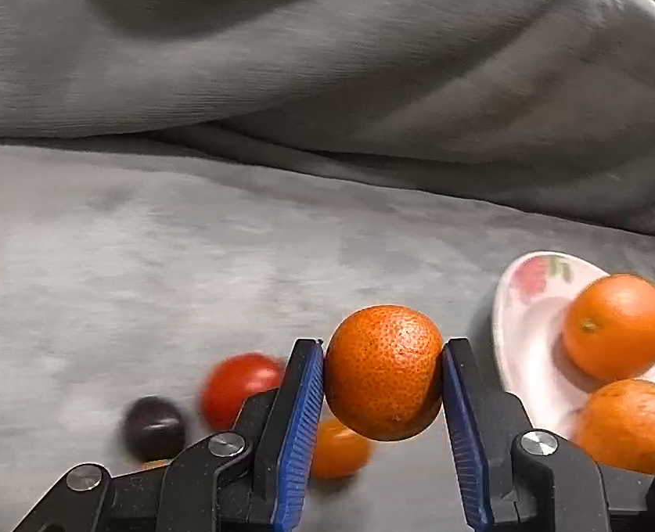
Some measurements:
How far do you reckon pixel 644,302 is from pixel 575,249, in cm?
approx 13.6 cm

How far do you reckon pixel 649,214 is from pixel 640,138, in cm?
approx 12.7 cm

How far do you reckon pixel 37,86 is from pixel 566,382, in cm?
approx 32.6 cm

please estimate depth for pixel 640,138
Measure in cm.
The camera is 32.4 cm from pixel 640,138.

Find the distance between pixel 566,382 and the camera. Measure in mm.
Approximately 253 mm.

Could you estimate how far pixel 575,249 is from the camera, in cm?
The camera is 35.5 cm from pixel 575,249.

